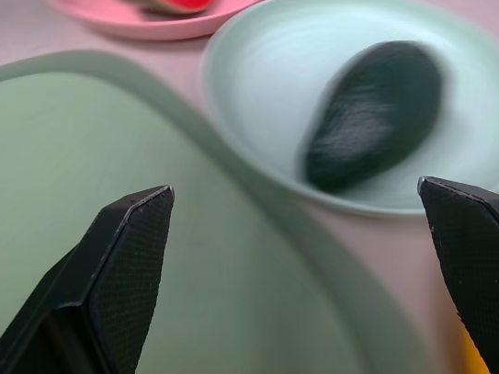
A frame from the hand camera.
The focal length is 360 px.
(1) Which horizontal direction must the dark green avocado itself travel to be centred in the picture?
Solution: Left
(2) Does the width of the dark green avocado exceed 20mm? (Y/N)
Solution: Y
